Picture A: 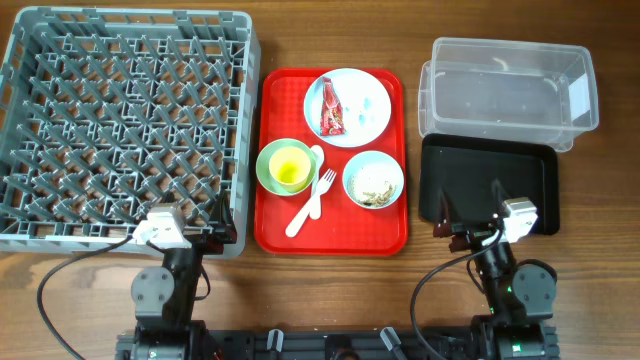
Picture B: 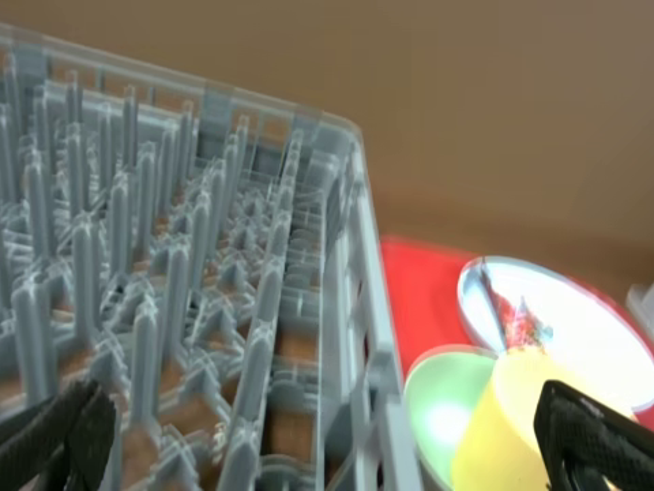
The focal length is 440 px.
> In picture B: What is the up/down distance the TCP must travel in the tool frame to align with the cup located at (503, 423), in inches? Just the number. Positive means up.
-3.8
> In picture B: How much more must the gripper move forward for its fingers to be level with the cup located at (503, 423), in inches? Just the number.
3.2
